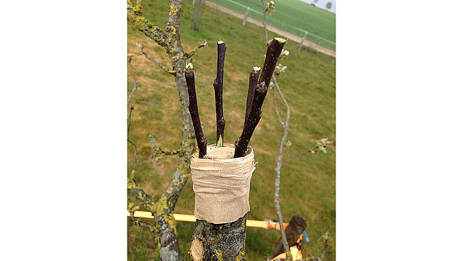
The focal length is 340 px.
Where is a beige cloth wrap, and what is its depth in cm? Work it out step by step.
Location: (221, 184)
Endpoints: (216, 223), (227, 144)
Apparent span = √((227 − 216)² + (223 − 144)²) = 80 px
Physical span ≈ 9.0 cm
Depth = focal length × physical span ÷ apparent span = 340 × 9.0 ÷ 80 = 38.2 cm
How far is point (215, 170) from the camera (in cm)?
37.9
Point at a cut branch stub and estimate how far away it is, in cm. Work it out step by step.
Location: (219, 93)
Endpoints: (219, 146), (220, 41)
Apparent span = √((220 − 219)² + (146 − 41)²) = 105 px
Physical span ≈ 12.0 cm
Depth = focal length × physical span ÷ apparent span = 340 × 12.0 ÷ 105 = 38.9 cm
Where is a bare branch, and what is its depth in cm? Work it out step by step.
Location: (259, 96)
Endpoints: (238, 156), (278, 38)
Apparent span = √((278 − 238)² + (156 − 38)²) = 125 px
Physical span ≈ 12.3 cm
Depth = focal length × physical span ÷ apparent span = 340 × 12.3 ÷ 125 = 33.5 cm
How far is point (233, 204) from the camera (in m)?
0.391
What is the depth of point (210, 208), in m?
0.388
